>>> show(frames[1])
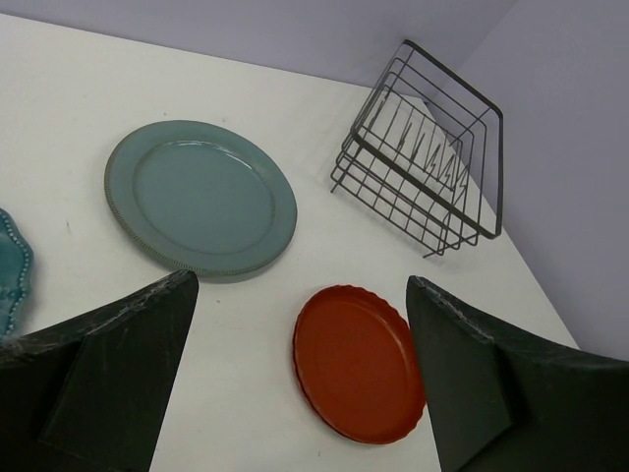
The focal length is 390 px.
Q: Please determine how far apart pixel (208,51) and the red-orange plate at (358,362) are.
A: 20.5 inches.
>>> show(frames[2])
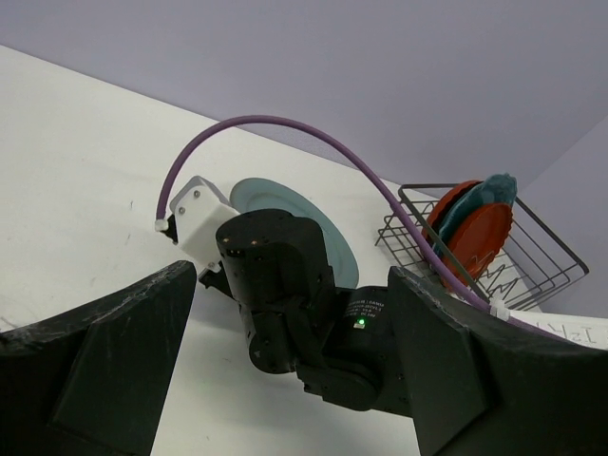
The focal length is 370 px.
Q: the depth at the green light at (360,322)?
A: 9.9 inches.
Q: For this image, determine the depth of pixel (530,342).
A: 2.9 inches.
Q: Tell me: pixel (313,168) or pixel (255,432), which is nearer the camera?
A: Pixel (255,432).
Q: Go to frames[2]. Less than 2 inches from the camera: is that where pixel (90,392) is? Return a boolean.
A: False
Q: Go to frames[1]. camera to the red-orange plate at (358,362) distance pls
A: 17.1 inches.
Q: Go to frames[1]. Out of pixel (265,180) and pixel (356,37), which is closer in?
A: Pixel (265,180).
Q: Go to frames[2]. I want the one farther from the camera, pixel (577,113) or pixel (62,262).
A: Pixel (577,113).
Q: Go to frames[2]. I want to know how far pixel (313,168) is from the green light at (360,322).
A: 20.0 inches.
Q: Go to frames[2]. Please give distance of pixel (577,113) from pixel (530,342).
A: 35.9 inches.
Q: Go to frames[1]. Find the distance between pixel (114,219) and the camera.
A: 15.4 inches.
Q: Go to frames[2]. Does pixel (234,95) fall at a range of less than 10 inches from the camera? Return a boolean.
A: False
